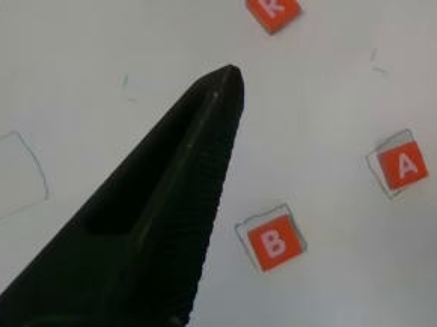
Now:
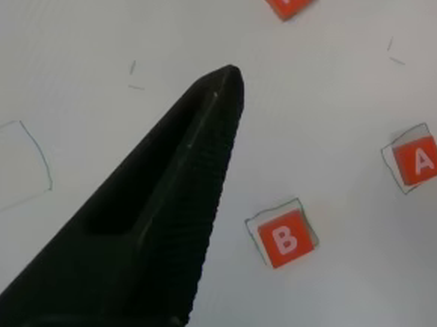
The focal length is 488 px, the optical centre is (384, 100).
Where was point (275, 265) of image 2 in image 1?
[264, 268]
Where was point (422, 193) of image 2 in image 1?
[407, 197]
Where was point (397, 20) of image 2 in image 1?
[379, 31]
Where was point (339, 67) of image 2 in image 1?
[325, 77]
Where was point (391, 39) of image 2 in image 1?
[374, 50]
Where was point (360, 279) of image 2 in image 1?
[349, 282]
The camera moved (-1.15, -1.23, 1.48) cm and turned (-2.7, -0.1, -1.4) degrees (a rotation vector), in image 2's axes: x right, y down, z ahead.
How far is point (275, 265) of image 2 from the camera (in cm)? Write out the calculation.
Match in image 1: (264, 268)
Lens distortion: small
Without the rotation = (264, 268) rotated by (2.7, 0.1, 1.4) degrees = (263, 240)
Parallax in y = 240 − 265 = -25 px
Pixels from centre = 240 − 100 = 140 px
Depth = (focal length × move down − pixels from centre × move ahead) / parallax = (488 × (-1.23) − 140 × 1.48) / (-25) = (-600.24 − 207.2) / (-25) = -807.44 / (-25) = 32.3 cm
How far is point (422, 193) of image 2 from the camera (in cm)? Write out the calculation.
Match in image 1: (407, 197)
Lens distortion: small
Without the rotation = (407, 197) rotated by (2.7, 0.1, 1.4) degrees = (406, 174)
Parallax in y = 174 − 193 = -19 px
Pixels from centre = 174 − 100 = 74 px
Depth = (focal length × move down − pixels from centre × move ahead) / parallax = (488 × (-1.23) − 74 × 1.48) / (-19) = (-600.24 − 109.52) / (-19) = -709.76 / (-19) = 37.4 cm
